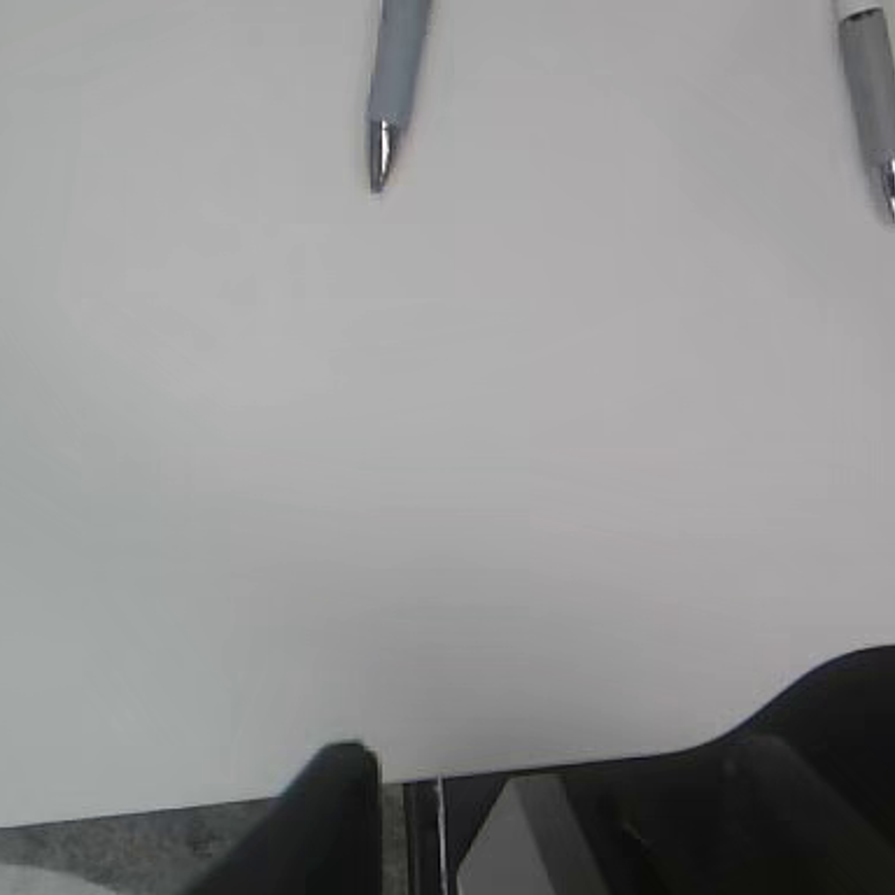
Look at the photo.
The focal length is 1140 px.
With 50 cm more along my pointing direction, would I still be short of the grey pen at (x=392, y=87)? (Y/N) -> N
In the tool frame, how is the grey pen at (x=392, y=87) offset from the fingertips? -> left 3.9 cm; up 7.1 cm; forward 20.9 cm
